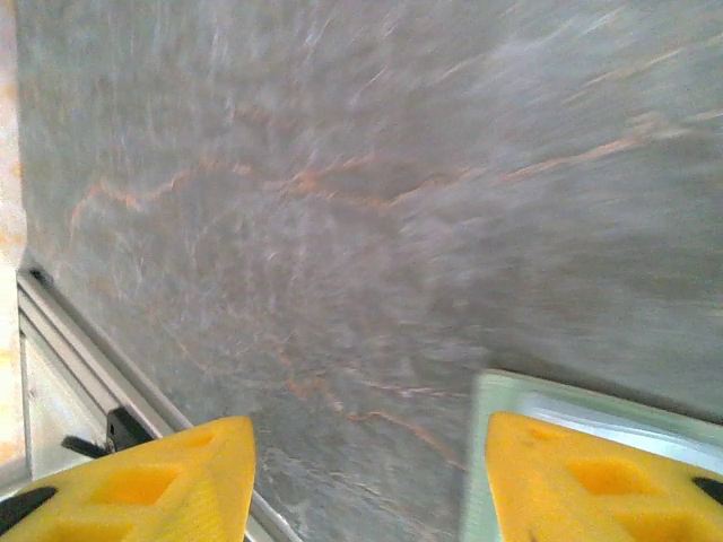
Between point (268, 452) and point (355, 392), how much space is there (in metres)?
0.083

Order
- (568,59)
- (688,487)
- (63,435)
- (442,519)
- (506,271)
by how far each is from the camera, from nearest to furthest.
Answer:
(688,487) → (568,59) → (506,271) → (442,519) → (63,435)

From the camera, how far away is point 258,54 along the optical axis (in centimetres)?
19.4

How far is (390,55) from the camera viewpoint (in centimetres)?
15.6

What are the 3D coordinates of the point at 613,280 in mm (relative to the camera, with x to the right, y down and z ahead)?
(71, 4, 126)

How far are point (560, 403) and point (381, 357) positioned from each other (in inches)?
2.78

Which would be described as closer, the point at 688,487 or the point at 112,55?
the point at 688,487

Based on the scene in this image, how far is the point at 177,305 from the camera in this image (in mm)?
273

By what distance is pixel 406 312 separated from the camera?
0.171 metres

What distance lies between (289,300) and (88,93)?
0.218 metres

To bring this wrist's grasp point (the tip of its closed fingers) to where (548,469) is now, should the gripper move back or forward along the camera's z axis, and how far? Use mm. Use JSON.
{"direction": "back", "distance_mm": 27}

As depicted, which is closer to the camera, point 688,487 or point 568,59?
point 688,487

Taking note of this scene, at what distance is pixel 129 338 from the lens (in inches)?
12.75

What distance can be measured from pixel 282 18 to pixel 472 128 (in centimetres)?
9.9

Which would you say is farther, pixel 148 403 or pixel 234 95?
pixel 148 403

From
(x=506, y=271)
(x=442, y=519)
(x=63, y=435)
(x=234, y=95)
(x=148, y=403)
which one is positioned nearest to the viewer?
(x=506, y=271)

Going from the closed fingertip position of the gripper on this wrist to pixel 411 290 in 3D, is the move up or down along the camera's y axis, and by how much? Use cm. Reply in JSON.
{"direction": "up", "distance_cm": 2.6}

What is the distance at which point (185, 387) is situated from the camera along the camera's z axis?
0.286 m

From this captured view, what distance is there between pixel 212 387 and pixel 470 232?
0.192 metres

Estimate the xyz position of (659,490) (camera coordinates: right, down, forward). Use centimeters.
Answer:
(4.1, 3.1, 6.1)

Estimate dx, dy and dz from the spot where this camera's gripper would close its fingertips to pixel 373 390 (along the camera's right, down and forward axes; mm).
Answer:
(3, 17, 96)

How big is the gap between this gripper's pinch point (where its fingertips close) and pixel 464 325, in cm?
7.4

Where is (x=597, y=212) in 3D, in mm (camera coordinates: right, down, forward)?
(66, -16, 126)

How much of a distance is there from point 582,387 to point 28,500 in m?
0.137

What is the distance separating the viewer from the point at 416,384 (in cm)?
17.5

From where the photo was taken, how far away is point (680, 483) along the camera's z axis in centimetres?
6.2

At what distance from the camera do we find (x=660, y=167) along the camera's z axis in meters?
0.115
